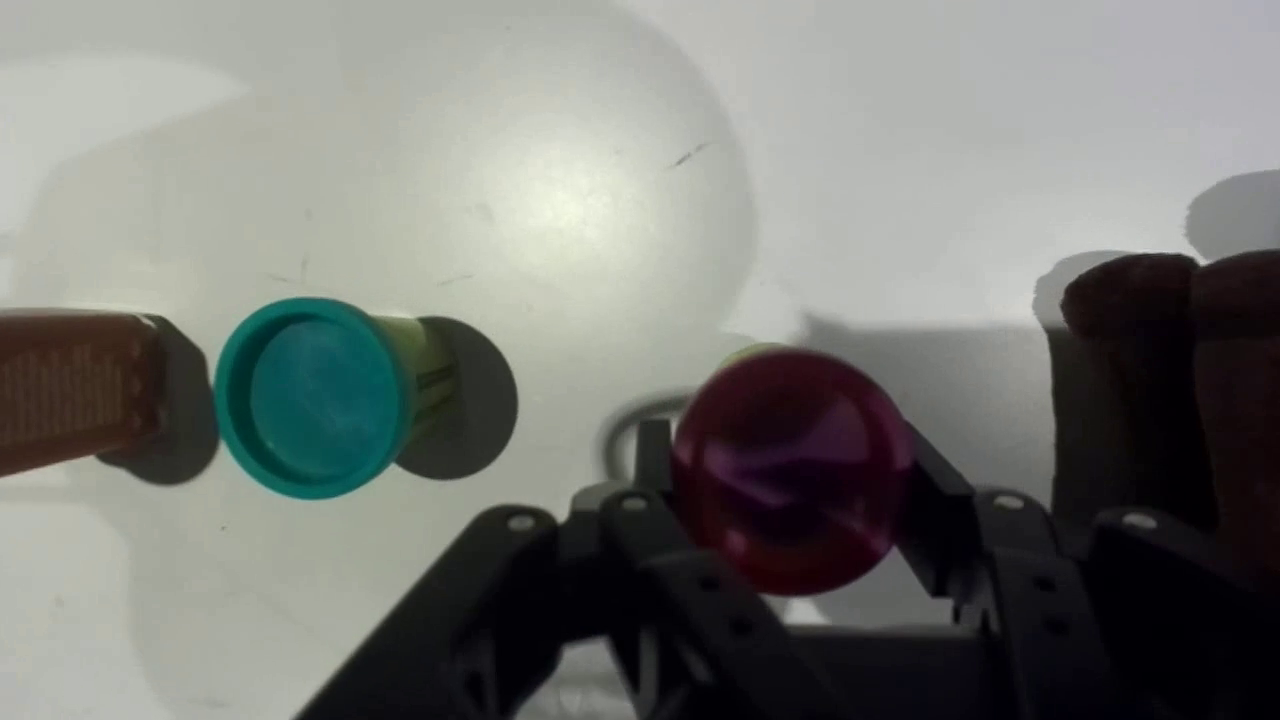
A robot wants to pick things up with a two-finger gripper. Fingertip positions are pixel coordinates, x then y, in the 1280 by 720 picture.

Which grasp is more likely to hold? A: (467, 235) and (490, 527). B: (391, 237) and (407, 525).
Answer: B

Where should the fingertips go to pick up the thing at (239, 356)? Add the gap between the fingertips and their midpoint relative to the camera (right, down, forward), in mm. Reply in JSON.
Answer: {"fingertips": [[329, 261], [396, 506]], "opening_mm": 73, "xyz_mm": [-80, 6, 211]}

